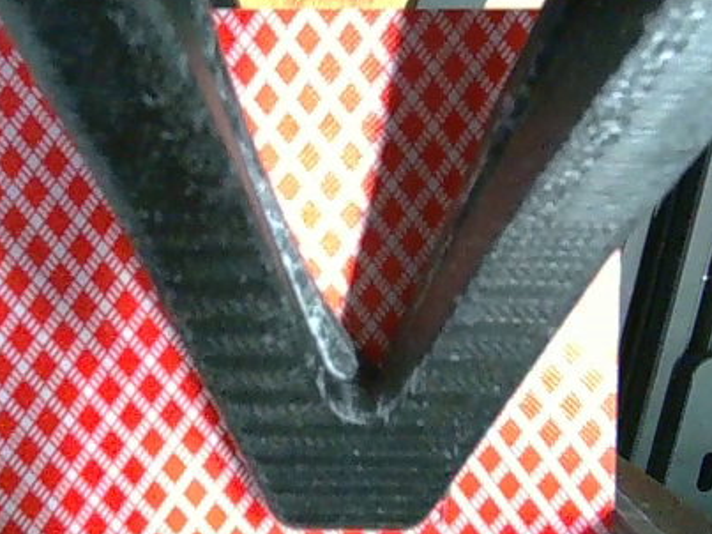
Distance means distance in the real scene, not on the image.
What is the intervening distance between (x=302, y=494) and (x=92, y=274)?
0.094 ft

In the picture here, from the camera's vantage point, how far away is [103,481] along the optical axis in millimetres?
67

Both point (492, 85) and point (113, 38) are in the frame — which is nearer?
point (113, 38)

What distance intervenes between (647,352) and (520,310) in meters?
0.258

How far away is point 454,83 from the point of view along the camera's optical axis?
0.064 metres

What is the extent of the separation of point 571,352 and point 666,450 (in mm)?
249

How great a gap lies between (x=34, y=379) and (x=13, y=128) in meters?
0.024

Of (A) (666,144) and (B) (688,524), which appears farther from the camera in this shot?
(B) (688,524)

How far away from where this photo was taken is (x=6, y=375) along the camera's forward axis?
0.063 m

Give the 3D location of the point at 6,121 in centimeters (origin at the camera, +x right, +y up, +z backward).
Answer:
(-3.1, 1.3, -5.8)

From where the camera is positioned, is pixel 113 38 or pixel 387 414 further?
pixel 387 414

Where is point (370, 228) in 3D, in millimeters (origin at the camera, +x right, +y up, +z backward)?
(1, 4, -66)

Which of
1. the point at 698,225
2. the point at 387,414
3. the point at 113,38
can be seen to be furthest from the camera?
the point at 698,225

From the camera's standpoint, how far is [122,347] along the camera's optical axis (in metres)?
0.066

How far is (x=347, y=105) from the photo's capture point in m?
0.064

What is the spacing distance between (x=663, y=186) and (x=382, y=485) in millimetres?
36

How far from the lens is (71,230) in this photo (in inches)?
2.47

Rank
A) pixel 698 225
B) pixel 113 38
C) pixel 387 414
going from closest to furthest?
1. pixel 113 38
2. pixel 387 414
3. pixel 698 225

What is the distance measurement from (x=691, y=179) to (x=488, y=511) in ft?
0.825

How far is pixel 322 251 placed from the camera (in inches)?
2.61

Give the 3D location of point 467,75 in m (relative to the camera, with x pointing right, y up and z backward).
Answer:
(0.010, 0.018, -0.064)

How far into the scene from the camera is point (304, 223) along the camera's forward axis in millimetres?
66

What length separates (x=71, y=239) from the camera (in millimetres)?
63
